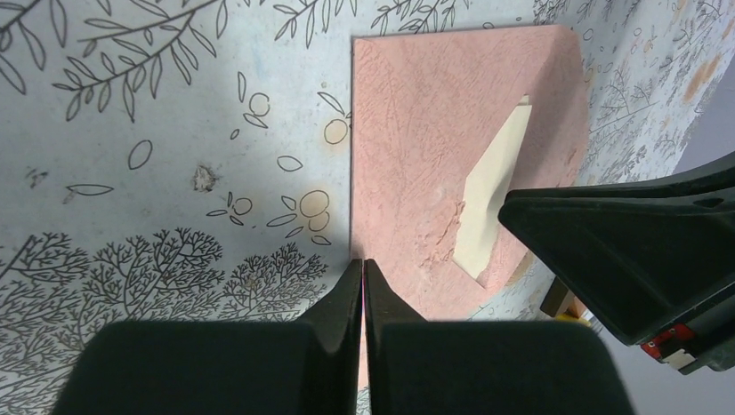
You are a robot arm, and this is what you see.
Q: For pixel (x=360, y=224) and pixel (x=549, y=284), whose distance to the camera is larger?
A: Pixel (x=549, y=284) sits farther back.
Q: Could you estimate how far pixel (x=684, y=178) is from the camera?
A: I'd say 17.3 cm.
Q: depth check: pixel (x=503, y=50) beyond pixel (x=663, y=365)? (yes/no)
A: No.
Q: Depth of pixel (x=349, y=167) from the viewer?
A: I'd estimate 12.7 cm.
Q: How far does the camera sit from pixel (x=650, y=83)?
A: Looks like 28.6 cm.
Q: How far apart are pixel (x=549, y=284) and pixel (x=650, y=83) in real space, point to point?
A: Just about 18.0 cm.
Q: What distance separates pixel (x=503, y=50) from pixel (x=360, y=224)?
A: I get 8.9 cm.
